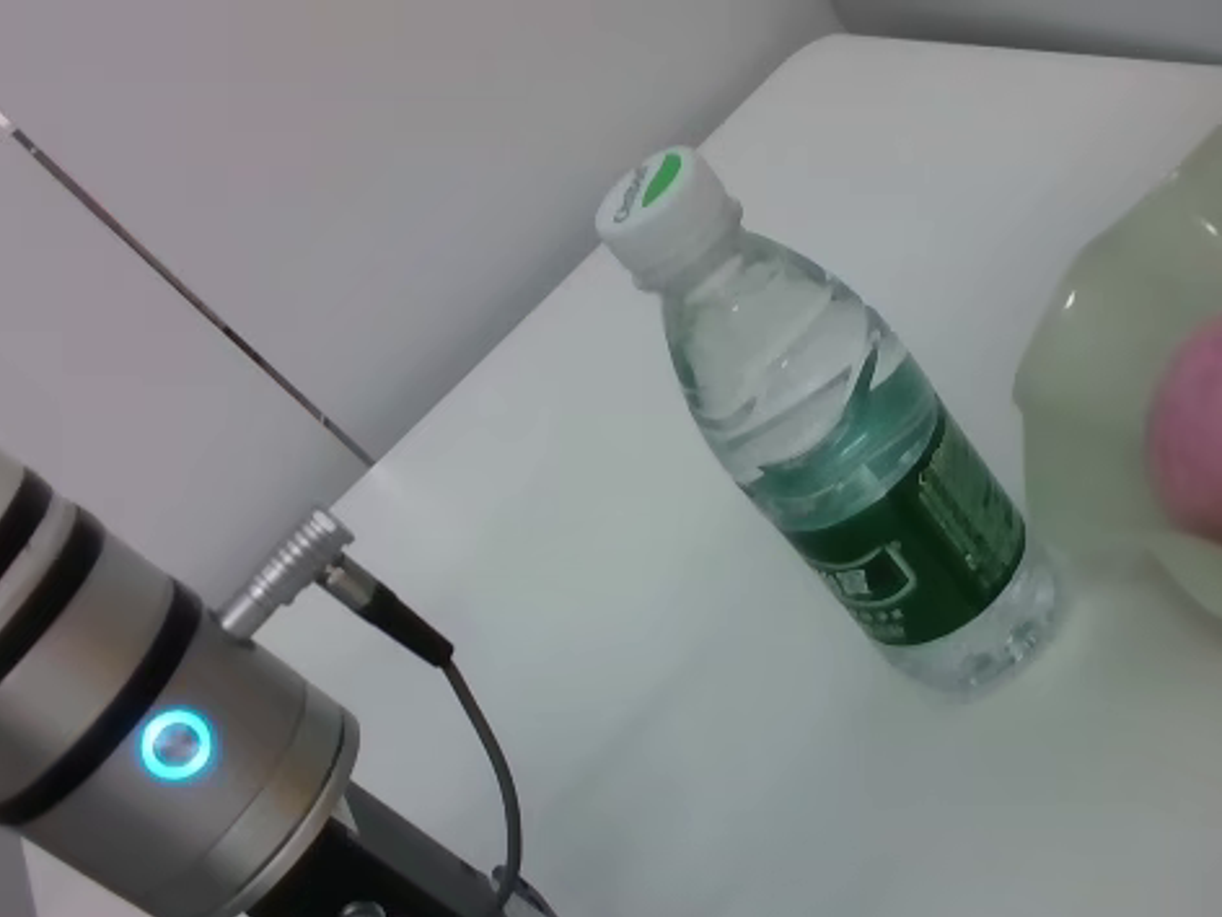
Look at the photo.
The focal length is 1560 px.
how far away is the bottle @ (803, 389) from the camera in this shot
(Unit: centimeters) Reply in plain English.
From where the picture was taken, the bottle @ (803, 389) is about 39.8 centimeters away.
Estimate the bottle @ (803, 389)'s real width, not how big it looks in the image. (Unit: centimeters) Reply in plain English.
The real-world width of the bottle @ (803, 389) is close to 5.7 centimeters.
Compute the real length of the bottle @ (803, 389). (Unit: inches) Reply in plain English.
At full length, the bottle @ (803, 389) measures close to 7.0 inches.
